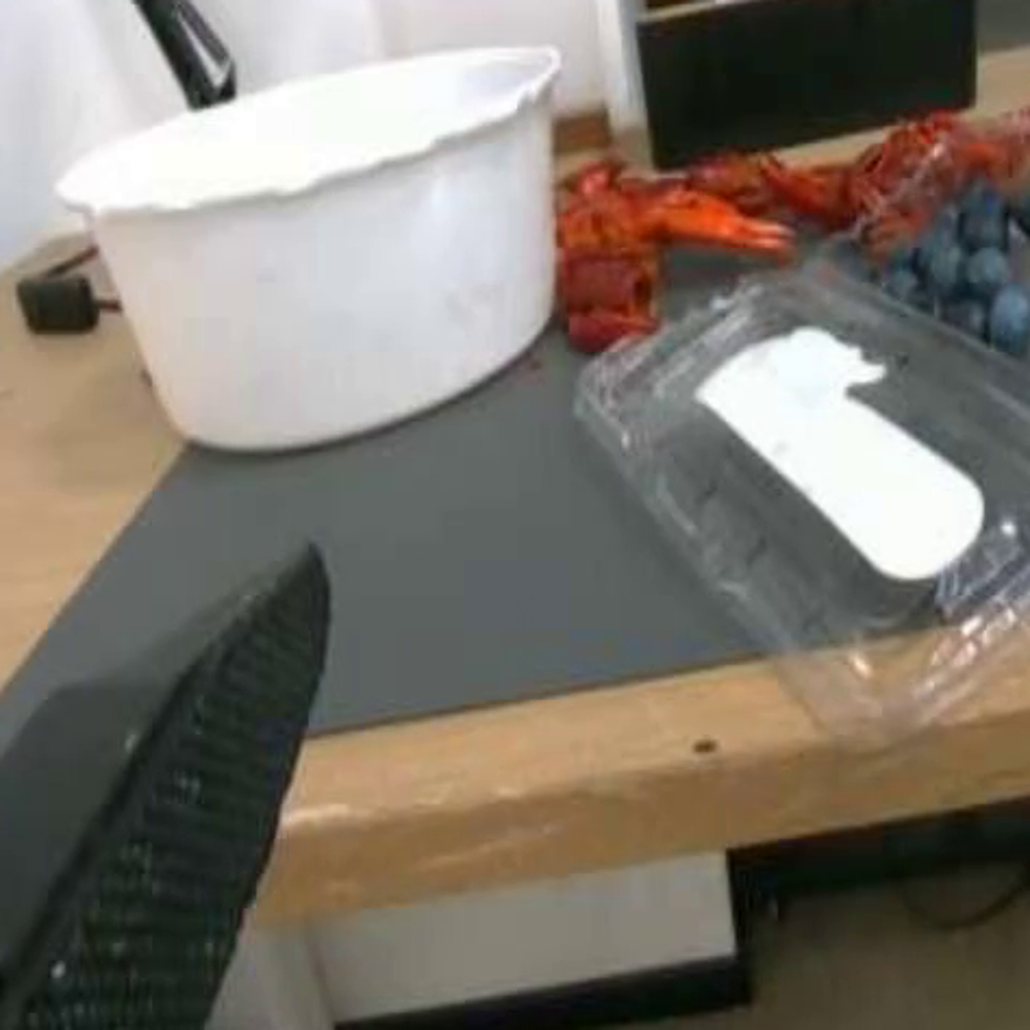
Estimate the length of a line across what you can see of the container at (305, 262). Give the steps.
Real size ≈ 18.2 cm
Edge pixels: (128, 317), (550, 188)
Apparent size = sqrt((550 - 128)^2 + (317 - 188)^2) = 441 px
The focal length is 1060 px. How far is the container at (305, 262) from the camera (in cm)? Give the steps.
Distance = focal length * real size / apparent size = 1060 * 18.2 / 441 = 43.7 cm
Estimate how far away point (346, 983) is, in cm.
116.9
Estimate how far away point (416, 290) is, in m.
0.432
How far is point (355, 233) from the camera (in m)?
0.410
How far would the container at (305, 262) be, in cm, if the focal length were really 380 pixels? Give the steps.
Distance = focal length * real size / apparent size = 380 * 18.2 / 441 = 15.7 cm
